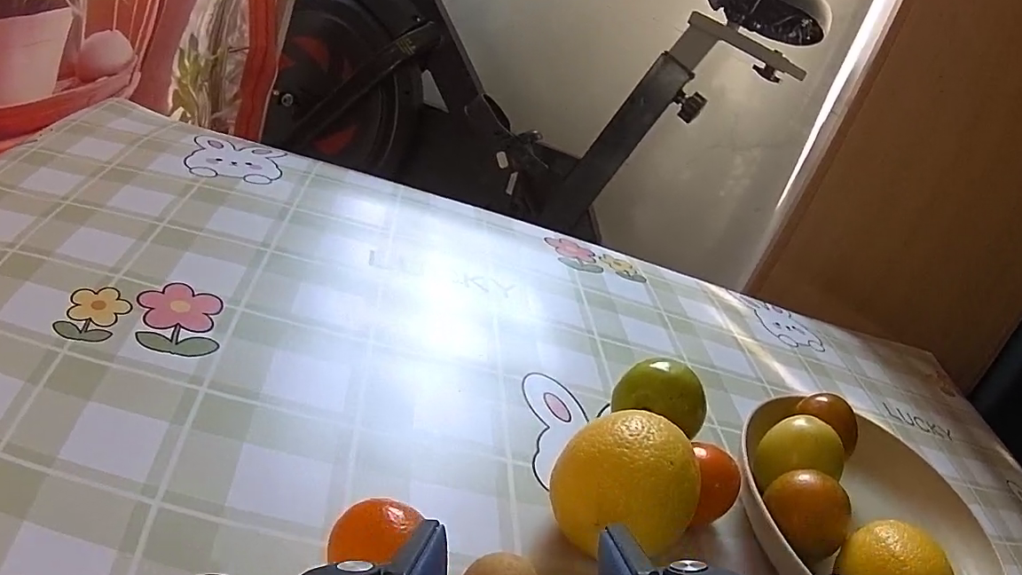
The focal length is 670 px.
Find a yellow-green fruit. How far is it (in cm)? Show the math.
Position in the image: (628, 468)
Edges: (549, 485), (699, 481)
Size in the image = √((699 - 549)² + (485 - 481)²) = 150 px
Actual size ≈ 5.2 cm
Depth = focal length × actual size / size in the image = 670 × 5.2 / 150 = 23.2 cm
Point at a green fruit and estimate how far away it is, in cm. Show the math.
Position in the image: (663, 387)
Edges: (621, 377), (706, 407)
Size in the image = √((706 - 621)² + (407 - 377)²) = 90 px
Actual size ≈ 4.1 cm
Depth = focal length × actual size / size in the image = 670 × 4.1 / 90 = 30.5 cm
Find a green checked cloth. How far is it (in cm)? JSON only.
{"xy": [125, 367], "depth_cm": 22.8}
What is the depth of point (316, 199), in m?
0.396
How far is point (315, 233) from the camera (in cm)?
36.2
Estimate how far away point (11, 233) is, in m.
0.257
